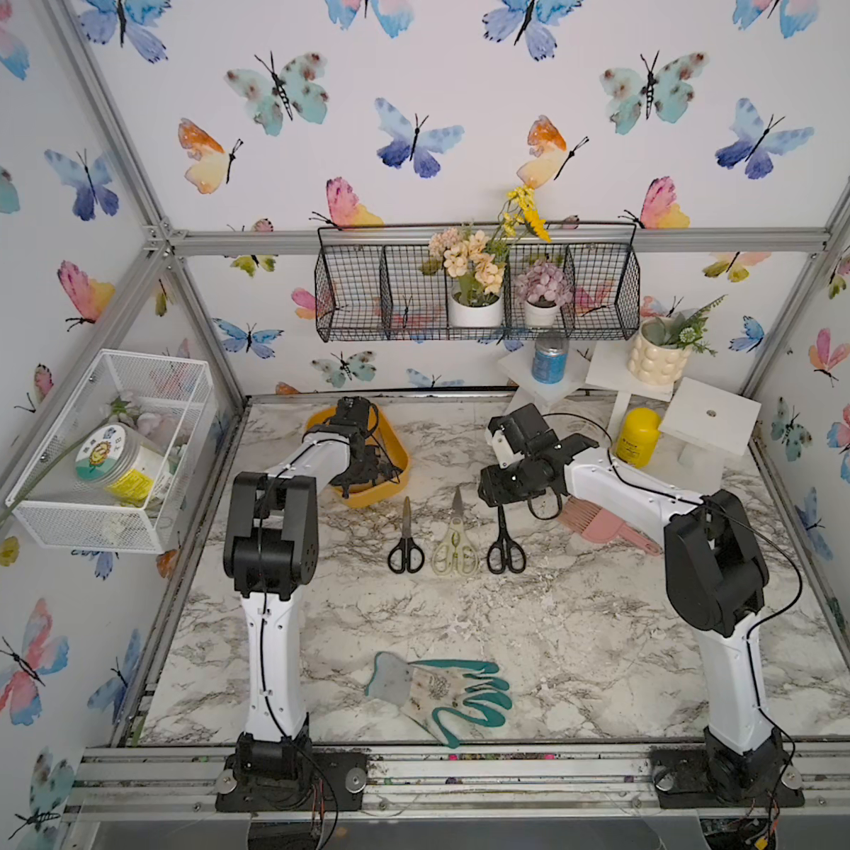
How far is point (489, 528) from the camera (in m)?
1.022
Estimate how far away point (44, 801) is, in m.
0.705
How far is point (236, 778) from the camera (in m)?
0.752
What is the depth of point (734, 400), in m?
1.020
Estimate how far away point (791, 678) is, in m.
0.847
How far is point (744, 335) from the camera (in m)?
1.147
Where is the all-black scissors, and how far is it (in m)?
(503, 554), 0.983 m
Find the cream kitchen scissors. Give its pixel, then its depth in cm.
(456, 550), 98.3 cm
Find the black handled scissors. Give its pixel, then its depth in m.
(408, 554), 0.983 m
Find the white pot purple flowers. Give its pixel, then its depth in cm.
(544, 288), 89.9 cm
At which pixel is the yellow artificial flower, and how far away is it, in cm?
(525, 197), 83.3 cm
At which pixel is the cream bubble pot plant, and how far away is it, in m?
(658, 358), 0.891 m
